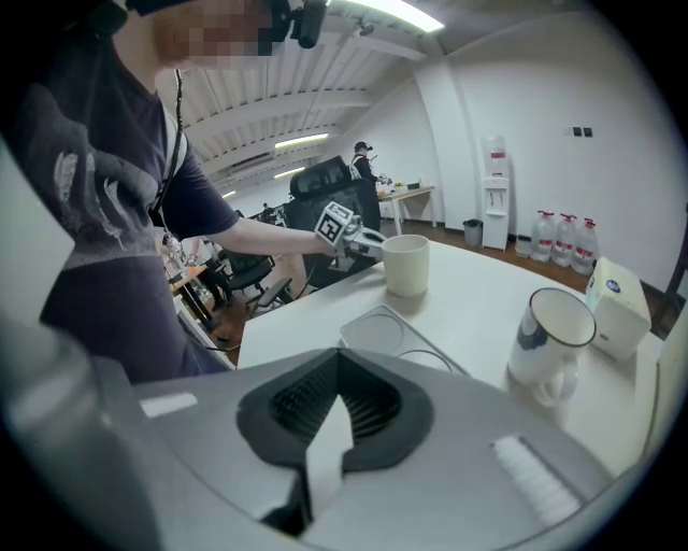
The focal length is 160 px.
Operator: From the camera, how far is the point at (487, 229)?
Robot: The depth is 145.8 cm.
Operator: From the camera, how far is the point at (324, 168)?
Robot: The depth is 70.6 cm.
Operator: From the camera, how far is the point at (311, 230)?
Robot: The depth is 81.6 cm.
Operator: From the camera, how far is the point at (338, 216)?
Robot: The depth is 34.0 cm.
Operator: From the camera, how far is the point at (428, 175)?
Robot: The depth is 209.3 cm.
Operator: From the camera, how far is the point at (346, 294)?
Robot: The depth is 34.9 cm.
